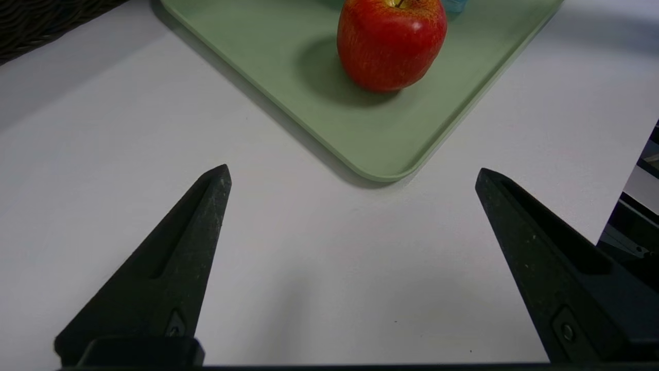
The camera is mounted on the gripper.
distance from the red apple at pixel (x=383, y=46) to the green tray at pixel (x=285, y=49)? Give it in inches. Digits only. 3.8
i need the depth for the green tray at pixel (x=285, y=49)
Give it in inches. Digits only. 11.0
